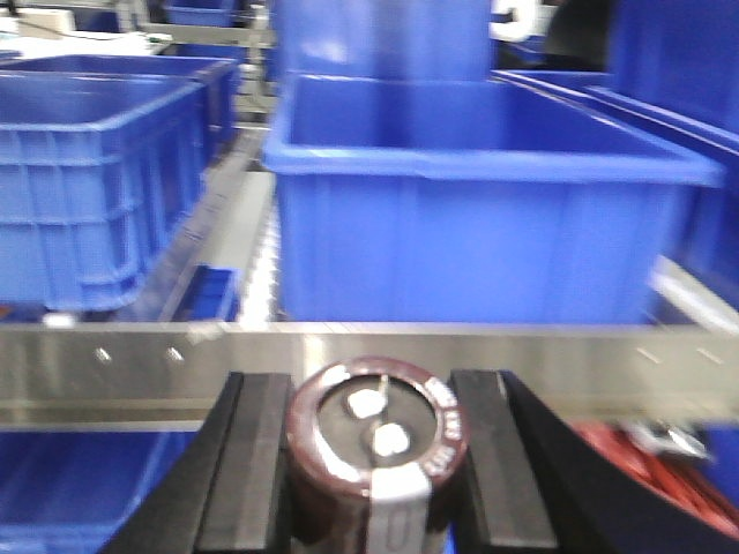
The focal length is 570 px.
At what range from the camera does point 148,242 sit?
59.5 centimetres

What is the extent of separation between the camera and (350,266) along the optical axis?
1.588 ft

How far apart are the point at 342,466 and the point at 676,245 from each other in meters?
0.634

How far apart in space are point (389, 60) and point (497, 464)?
85.2 cm

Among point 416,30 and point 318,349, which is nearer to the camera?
point 318,349

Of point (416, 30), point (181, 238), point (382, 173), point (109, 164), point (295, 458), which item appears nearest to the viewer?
point (295, 458)

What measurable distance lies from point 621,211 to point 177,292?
42.4 centimetres

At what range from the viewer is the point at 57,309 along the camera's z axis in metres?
0.525

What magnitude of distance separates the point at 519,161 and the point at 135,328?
32.6cm

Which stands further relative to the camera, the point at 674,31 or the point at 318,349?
the point at 674,31

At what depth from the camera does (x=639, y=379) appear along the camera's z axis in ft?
1.653

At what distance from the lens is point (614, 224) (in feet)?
1.579

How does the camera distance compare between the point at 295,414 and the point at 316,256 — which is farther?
the point at 316,256

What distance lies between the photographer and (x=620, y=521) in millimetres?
73

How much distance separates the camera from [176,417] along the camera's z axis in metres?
0.494

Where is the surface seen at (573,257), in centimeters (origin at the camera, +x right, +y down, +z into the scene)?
(17.5, 0.0, 49.4)

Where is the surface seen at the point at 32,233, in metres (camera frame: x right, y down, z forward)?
(-0.291, -0.021, 0.497)

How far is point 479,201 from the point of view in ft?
1.522

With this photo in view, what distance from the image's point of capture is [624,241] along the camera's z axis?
1.605 ft

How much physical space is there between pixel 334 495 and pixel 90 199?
18.85 inches

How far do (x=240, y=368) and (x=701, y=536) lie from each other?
43.6 centimetres

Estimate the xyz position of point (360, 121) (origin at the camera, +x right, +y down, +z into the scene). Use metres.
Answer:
(-0.014, -0.207, 0.870)

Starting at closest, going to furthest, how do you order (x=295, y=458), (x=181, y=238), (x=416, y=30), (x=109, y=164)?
(x=295, y=458) → (x=109, y=164) → (x=181, y=238) → (x=416, y=30)
